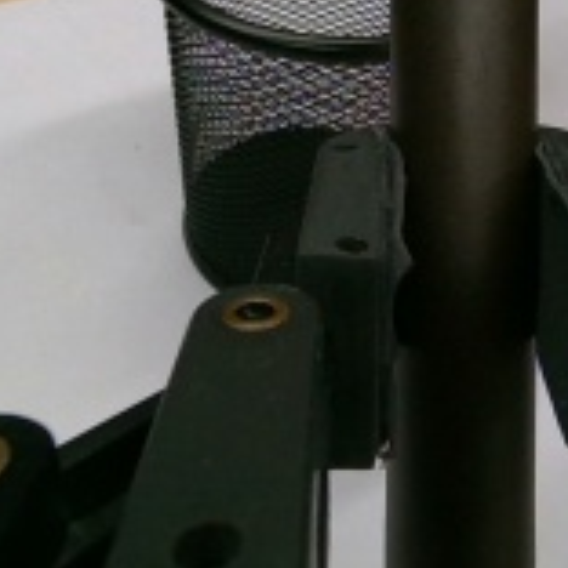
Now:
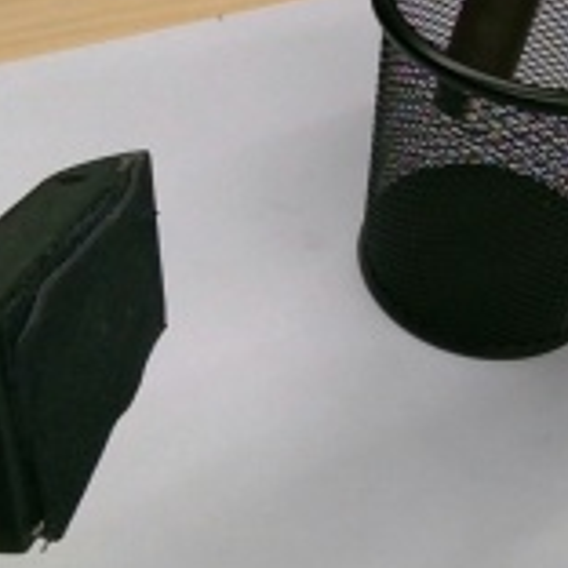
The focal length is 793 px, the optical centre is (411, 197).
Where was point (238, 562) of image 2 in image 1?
hidden
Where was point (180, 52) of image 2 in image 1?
[3, 31]
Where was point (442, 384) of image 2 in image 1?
hidden
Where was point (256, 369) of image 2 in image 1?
[67, 350]
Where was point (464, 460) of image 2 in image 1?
hidden
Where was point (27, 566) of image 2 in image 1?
out of view
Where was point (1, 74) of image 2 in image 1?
out of view
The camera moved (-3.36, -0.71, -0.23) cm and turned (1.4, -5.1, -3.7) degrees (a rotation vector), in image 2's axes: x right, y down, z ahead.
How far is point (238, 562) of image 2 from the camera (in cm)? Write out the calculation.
In image 1: hidden, so can't triangulate
Depth ≈ 18.7 cm
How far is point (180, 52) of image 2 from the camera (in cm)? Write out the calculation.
In image 1: (3, 31)
Lens distortion: small
With the camera's turn undone = (3, 31) rotated by (-1.4, 5.1, 3.7) degrees = (101, 35)
Shift in x = 101 - 180 = -79 px
Pixels from centre = 101 - 411 = -310 px
Depth = (focal length * move right - pixels from centre * move ahead) / shift = (793 * (-3.36) - (-310) * (-0.23)) / (-79) = (-2664.48 - 71.3) / (-79) = -2735.78 / (-79) = 34.6 cm
